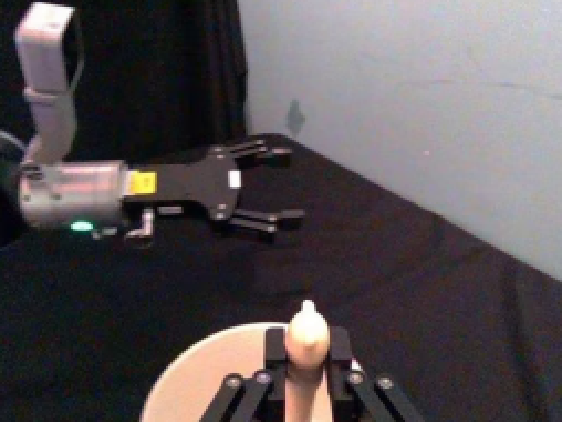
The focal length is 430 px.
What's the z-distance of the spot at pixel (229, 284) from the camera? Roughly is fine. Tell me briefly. 46 centimeters from the camera.
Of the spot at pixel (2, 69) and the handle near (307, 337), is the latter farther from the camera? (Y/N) N
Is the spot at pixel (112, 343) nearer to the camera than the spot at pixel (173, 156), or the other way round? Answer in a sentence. It looks like the spot at pixel (112, 343) is nearer.
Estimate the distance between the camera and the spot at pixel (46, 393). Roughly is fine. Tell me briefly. Looks like 35 centimeters.
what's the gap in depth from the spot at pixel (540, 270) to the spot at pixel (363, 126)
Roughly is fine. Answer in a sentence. It's 21 centimeters farther away.
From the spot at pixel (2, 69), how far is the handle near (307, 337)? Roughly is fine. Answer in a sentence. That's roughly 89 centimeters.
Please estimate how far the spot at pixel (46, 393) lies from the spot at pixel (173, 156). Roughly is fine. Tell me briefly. Just about 55 centimeters.
